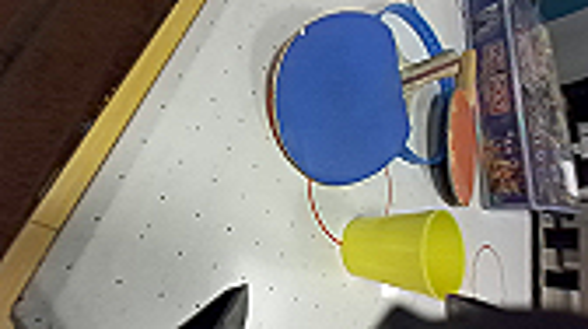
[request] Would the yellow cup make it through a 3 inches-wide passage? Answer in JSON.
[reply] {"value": true}
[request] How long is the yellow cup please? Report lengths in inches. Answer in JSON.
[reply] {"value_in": 4.2}
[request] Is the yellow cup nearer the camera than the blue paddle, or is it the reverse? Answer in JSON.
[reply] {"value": "yellow cup"}
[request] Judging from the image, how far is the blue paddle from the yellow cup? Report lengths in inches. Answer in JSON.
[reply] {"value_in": 5.7}
